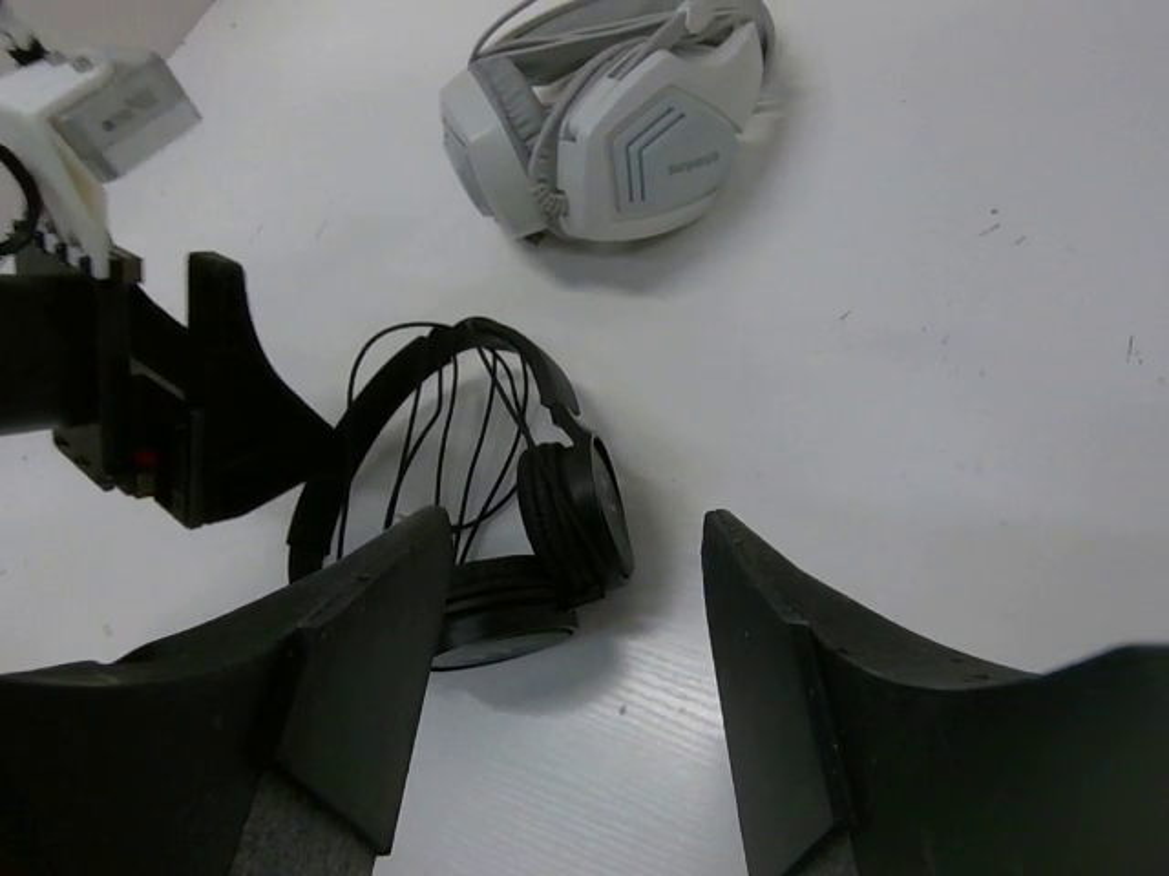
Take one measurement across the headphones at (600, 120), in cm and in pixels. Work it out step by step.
Actual size: about 15.9 cm
Endpoints: (442, 120), (746, 120)
Apparent size = 746 - 442 = 304 px
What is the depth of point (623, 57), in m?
0.342
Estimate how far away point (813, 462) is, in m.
0.317
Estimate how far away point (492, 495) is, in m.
0.361
